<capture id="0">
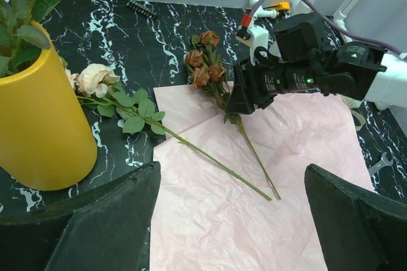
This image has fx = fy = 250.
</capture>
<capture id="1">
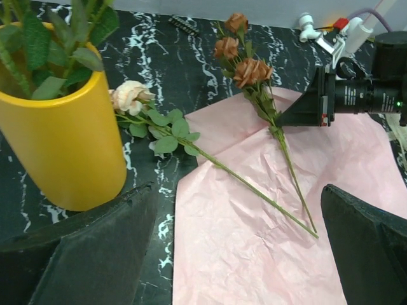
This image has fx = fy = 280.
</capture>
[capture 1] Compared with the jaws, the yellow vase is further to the left in the image.
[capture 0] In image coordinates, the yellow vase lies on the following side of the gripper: left.
